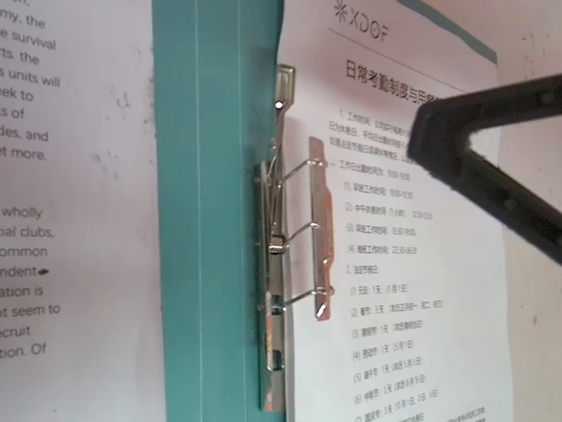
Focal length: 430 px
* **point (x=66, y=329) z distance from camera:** 0.125 m
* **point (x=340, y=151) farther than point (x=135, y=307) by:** 0.078 m
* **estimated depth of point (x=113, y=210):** 0.139 m
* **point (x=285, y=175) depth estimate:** 0.183 m
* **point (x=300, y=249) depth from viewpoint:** 0.187 m
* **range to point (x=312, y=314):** 0.191 m
